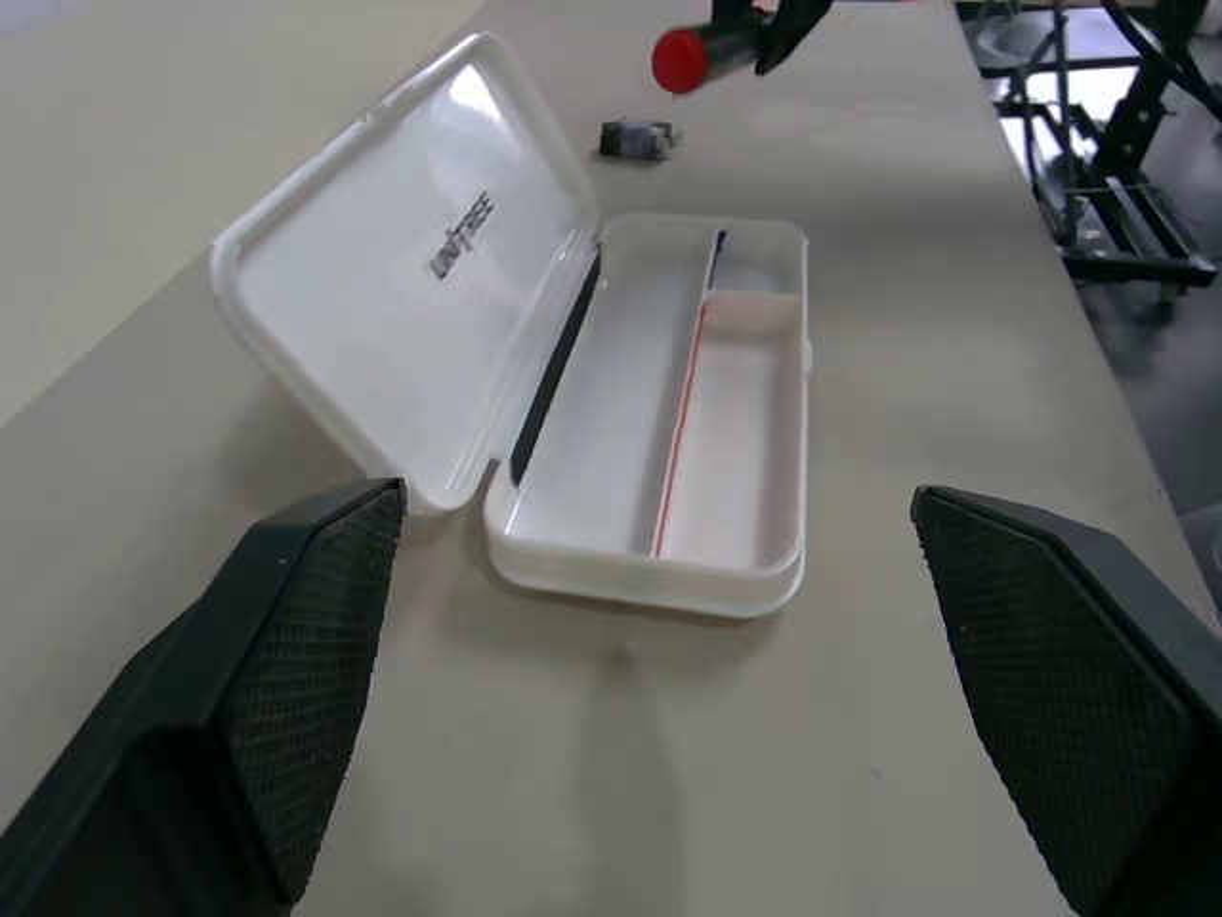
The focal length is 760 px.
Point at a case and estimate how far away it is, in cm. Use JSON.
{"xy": [426, 281], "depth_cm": 22.1}
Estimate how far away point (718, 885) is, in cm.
14.7
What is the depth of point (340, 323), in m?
0.185
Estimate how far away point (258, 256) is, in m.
0.167
